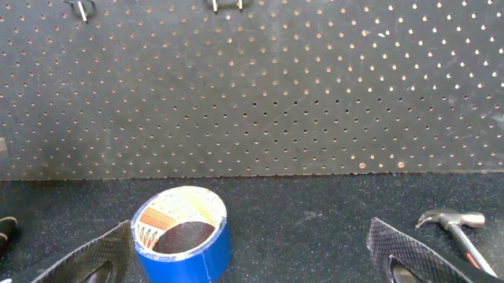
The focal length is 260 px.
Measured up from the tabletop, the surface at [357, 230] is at 0 millimeters.
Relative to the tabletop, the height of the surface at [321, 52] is 162 millimeters.
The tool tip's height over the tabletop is 153 millimeters.
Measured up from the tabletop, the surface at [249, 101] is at 108 millimeters.
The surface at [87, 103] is 113 millimeters above the tabletop.
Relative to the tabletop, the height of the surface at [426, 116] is 80 millimeters.
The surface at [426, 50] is 159 millimeters above the tabletop.
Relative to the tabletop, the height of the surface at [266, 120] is 81 millimeters.
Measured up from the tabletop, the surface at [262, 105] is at 102 millimeters.
